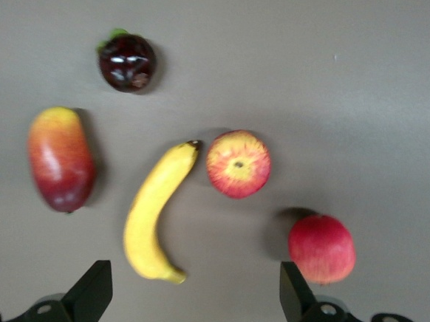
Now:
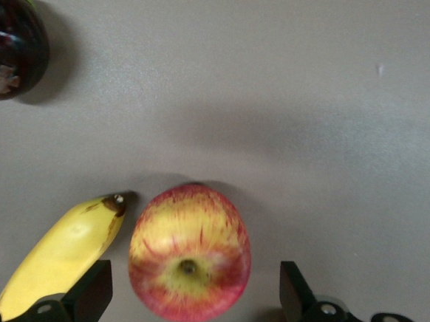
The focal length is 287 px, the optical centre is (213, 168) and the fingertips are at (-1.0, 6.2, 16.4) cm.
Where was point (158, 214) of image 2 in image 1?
[222, 139]
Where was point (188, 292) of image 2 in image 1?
[240, 178]
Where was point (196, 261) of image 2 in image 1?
[242, 162]
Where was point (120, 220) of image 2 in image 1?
[197, 152]
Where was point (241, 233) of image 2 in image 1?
[265, 147]
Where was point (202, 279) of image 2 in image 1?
[247, 171]
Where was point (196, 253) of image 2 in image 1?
[243, 155]
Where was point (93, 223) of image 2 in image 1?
[184, 153]
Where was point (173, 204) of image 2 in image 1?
[228, 135]
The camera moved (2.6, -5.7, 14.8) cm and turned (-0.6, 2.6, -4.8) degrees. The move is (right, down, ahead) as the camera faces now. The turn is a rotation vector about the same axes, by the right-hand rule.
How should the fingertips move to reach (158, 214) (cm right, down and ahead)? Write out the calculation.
Same point in image 1: (222, 139)
Lens distortion: small
Corrected for the turn = (222, 139) rotated by (0.6, -2.6, 4.8) degrees = (212, 136)
Parallax in y = 136 − 214 = -78 px
Pixels from centre = 136 − 168 = -32 px
Depth = (focal length × move down − pixels from centre × move ahead) ÷ parallax = (287 × (-5.7) − (-32) × 14.8) ÷ (-78) = (-1635.9 − (-473.6)) ÷ (-78) = -1162.3 ÷ (-78) = 14.9 cm
Right of the camera = (x − centre x) × depth ÷ focal length = (158 − 213) × 14.9 ÷ 287 = -2.9 cm
Down from the camera = (y − centre y) × depth ÷ focal length = (214 − 168) × 14.9 ÷ 287 = 2.4 cm
Offset = (right, down, depth) − fingertips = (-2.9, 2.4, 14.9) − (-1.0, 6.2, 16.4) = (-1.9, -3.8, -1.5) cm
Between the fingers? no
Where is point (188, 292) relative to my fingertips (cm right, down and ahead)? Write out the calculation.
Same point in image 1: (240, 178)
Lens distortion: small
Corrected for the turn = (240, 178) rotated by (0.6, -2.6, 4.8) degrees = (226, 177)
Parallax in y = 177 − 292 = -115 px
Pixels from centre = 177 − 168 = 9 px
Depth = (focal length × move down − pixels from centre × move ahead) ÷ parallax = (287 × (-5.7) − 9 × 14.8) ÷ (-115) = (-1635.9 − 133.2) ÷ (-115) = -1769.1 ÷ (-115) = 15.4 cm
Right of the camera = (x − centre x) × depth ÷ focal length = (188 − 213) × 15.4 ÷ 287 = -1.3 cm
Down from the camera = (y − centre y) × depth ÷ focal length = (292 − 168) × 15.4 ÷ 287 = 6.7 cm
Offset = (right, down, depth) − fingertips = (-1.3, 6.7, 15.4) − (-1.0, 6.2, 16.4) = (-0.3, 0.5, -1.0) cm
Between the fingers? yes
